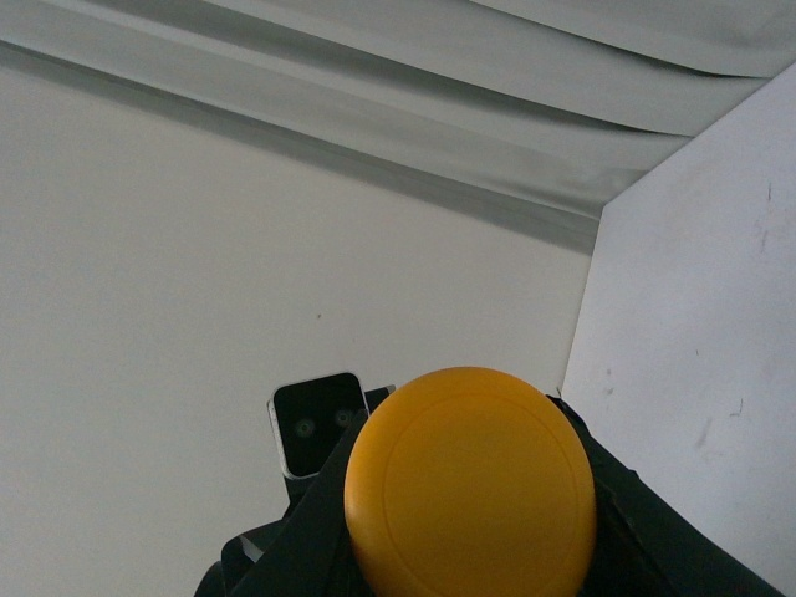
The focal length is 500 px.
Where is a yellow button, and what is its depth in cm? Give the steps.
Pixel: (470, 485)
Edges: (346, 482), (592, 482)
Size in the image = 592 − 346 = 246 px
True size ≈ 3.5 cm
Depth = focal length × true size ÷ size in the image = 500 × 3.5 ÷ 246 = 7.1 cm
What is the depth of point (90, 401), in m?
0.796
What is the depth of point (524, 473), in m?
0.069
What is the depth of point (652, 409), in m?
0.560
